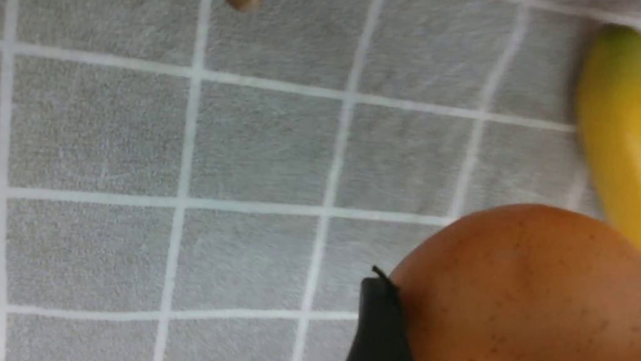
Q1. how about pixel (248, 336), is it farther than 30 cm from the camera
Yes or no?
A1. No

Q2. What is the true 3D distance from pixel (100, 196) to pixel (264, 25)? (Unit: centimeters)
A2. About 7.0 cm

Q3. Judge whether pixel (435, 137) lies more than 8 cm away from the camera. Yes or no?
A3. Yes

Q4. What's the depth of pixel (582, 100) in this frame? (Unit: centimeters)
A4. About 19.3 cm

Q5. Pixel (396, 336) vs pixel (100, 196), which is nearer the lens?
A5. Pixel (396, 336)

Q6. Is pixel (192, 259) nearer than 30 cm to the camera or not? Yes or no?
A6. Yes

